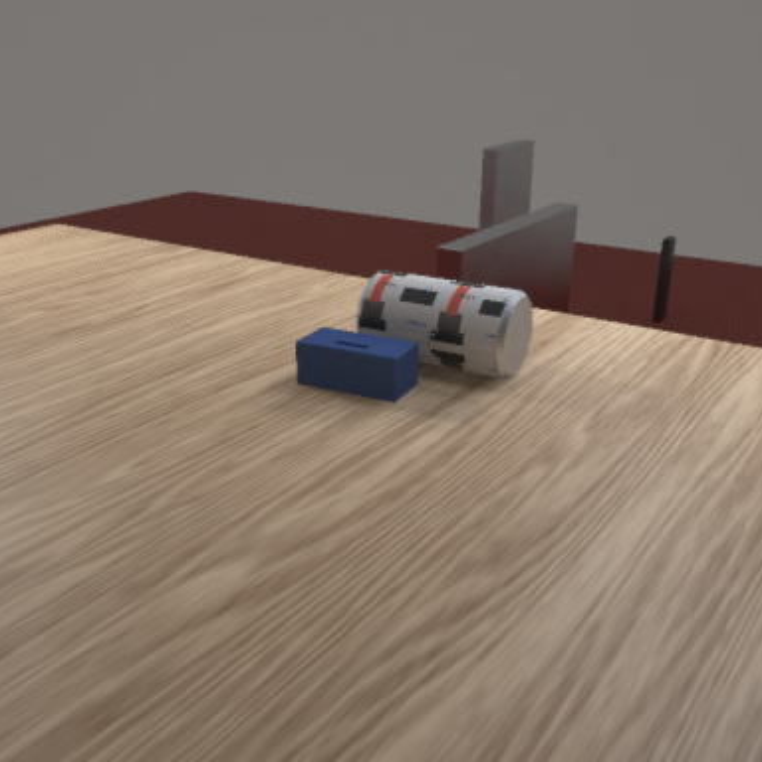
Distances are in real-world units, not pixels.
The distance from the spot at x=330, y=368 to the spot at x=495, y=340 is 119 millimetres.
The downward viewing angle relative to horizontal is 21°.
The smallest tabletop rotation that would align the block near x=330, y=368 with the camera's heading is 65°.
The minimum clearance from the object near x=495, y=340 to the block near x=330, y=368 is 18 millimetres.
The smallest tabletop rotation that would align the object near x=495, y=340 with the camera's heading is 62°.
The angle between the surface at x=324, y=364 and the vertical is 0°.
